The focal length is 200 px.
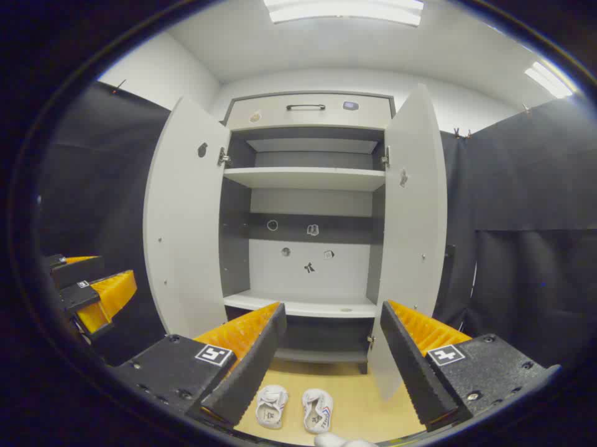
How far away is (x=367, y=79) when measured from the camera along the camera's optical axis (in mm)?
1090

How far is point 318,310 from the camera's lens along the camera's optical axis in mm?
521

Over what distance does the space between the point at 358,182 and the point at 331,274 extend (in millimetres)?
420

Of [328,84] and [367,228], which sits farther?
[328,84]

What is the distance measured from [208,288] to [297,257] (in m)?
0.39

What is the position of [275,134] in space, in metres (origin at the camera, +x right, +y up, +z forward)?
(-0.082, 0.321, 0.575)

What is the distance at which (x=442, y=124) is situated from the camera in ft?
3.01

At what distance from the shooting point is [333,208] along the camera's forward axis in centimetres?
75.5

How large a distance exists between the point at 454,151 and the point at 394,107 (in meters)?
0.80

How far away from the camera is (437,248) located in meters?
0.22

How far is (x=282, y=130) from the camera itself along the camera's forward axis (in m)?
0.54

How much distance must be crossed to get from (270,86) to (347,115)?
1292 millimetres

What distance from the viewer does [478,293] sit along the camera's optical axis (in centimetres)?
74.4

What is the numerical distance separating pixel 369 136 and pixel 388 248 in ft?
1.28

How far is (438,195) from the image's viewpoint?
0.731 feet

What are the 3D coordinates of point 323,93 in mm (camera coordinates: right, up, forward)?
(58, 465, 497)

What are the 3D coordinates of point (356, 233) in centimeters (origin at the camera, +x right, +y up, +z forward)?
(22.3, -4.5, 74.1)

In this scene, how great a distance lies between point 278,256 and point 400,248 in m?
0.52

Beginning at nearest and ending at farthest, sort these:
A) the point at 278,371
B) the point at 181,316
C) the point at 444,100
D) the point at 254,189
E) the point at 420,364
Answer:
the point at 420,364 < the point at 181,316 < the point at 278,371 < the point at 254,189 < the point at 444,100

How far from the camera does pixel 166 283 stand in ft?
1.06

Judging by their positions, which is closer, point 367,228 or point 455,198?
point 367,228

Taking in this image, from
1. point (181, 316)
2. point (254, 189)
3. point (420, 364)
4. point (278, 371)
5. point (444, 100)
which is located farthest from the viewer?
point (444, 100)

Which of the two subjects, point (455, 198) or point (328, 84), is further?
point (328, 84)
